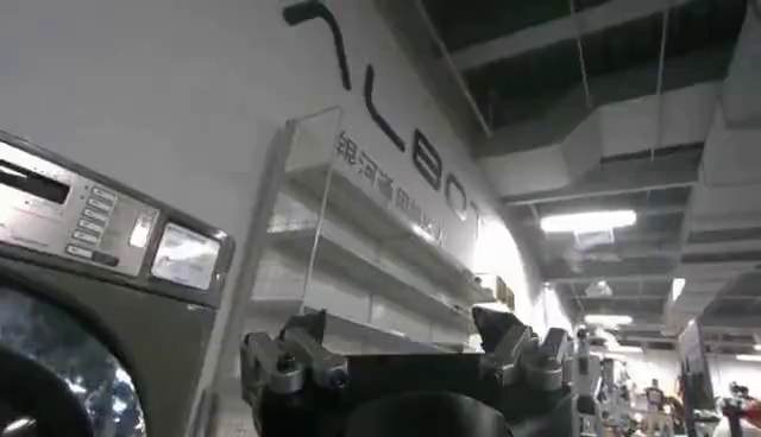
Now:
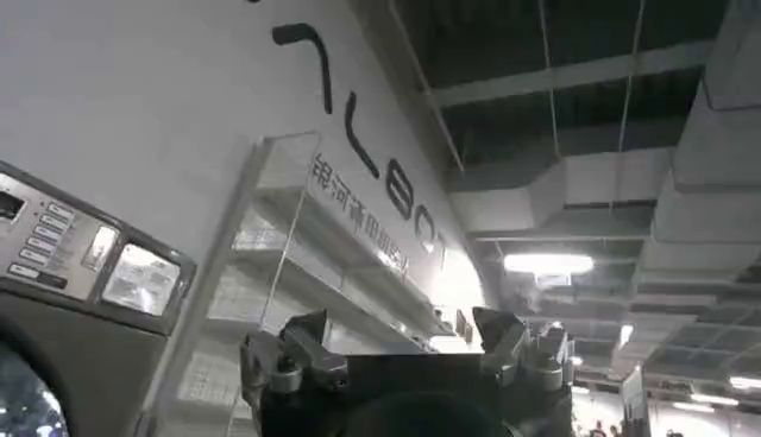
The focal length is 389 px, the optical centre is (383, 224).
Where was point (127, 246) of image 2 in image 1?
[168, 225]
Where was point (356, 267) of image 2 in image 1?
[390, 241]
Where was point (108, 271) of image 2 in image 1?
[154, 249]
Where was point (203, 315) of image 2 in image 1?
[248, 297]
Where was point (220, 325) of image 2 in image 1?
[264, 306]
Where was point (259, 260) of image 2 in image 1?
[295, 241]
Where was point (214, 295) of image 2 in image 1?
[256, 277]
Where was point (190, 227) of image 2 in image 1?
[227, 214]
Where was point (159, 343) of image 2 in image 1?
[209, 316]
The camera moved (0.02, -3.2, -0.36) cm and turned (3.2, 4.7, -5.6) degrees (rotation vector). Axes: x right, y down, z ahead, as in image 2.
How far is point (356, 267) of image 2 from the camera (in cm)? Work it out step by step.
Same point in image 1: (390, 241)
Lens distortion: small
Without the rotation = (390, 241) rotated by (-3.2, -4.7, 5.6) degrees = (355, 262)
Disparity in y = 262 - 267 = -5 px, too small to triangulate
Depth by eye: about 205.3 cm
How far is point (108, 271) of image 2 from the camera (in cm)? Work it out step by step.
Same point in image 1: (154, 249)
Lens distortion: small
Without the rotation = (154, 249) rotated by (-3.2, -4.7, 5.6) degrees = (105, 247)
Disparity in y = 247 - 271 = -24 px
Pixels from centre = 247 - 224 = 23 px
Depth = (focal length * move down - pixels from centre * move ahead) / disparity = (389 * (-3.2) - 23 * (-0.36)) / (-24) = (-1244.8 - (-8.28)) / (-24) = -1236.52 / (-24) = 51.5 cm
